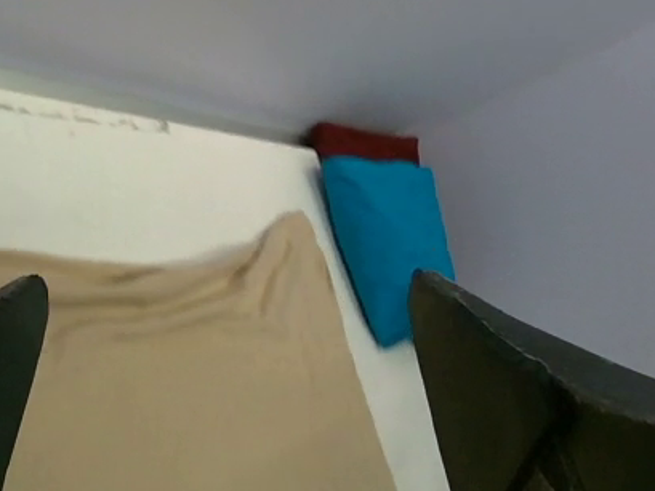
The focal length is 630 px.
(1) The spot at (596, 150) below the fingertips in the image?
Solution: No.
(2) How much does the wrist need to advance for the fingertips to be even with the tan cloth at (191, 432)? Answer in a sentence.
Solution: Projected onto the approach axis, the distance from the fingertips to the tan cloth at (191, 432) comes to 3.2 inches.
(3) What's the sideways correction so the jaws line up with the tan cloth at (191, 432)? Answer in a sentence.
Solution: Relative to the jaws, the side-to-side position of the tan cloth at (191, 432) is 1.7 inches left.
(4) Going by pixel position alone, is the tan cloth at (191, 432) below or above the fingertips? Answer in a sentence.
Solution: The tan cloth at (191, 432) appears below the fingertips in the photo.
